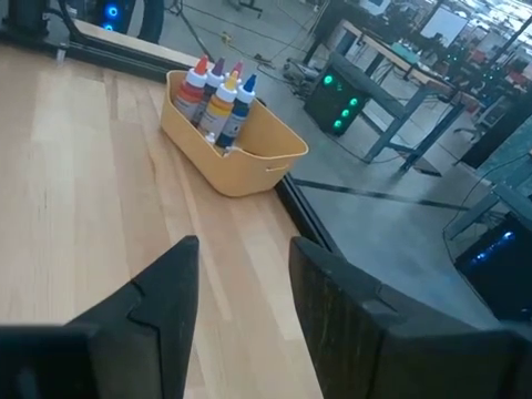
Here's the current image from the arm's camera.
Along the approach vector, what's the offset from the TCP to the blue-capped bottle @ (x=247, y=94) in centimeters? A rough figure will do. 44
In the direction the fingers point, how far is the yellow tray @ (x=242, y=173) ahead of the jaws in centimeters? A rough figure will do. 34
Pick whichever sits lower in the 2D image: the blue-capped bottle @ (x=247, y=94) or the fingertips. the fingertips
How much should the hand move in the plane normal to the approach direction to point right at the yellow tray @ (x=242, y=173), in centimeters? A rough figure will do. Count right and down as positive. [3, 8]
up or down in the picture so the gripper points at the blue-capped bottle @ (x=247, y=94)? up
